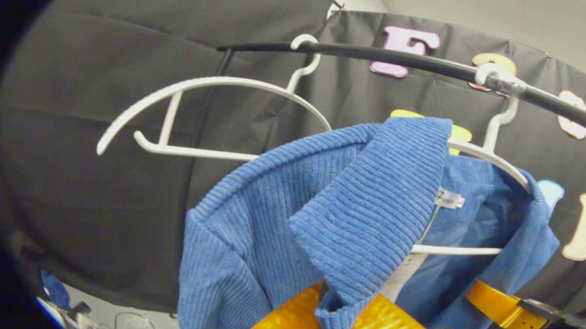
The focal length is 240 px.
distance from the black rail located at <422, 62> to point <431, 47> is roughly 964 millimetres
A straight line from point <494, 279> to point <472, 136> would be 804 millimetres long.
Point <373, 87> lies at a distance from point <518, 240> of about 993 millimetres.
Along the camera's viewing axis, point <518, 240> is 124 millimetres out.
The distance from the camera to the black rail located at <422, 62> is 184 millimetres.
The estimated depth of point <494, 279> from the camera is 131 millimetres.
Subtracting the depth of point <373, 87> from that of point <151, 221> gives -167 millimetres.
